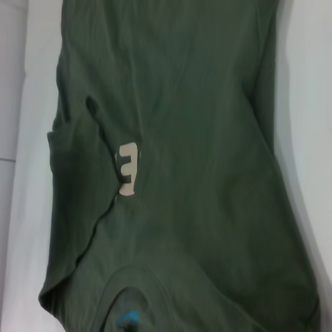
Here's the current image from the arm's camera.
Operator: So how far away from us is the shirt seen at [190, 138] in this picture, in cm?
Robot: 33.7 cm
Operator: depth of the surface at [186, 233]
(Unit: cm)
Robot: 32.2 cm
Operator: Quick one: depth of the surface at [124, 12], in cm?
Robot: 49.4 cm
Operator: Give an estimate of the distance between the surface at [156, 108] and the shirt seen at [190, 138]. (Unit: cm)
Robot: 7.1 cm
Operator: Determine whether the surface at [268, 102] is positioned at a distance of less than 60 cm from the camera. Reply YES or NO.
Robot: YES
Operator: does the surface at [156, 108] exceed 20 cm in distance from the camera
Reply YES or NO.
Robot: YES
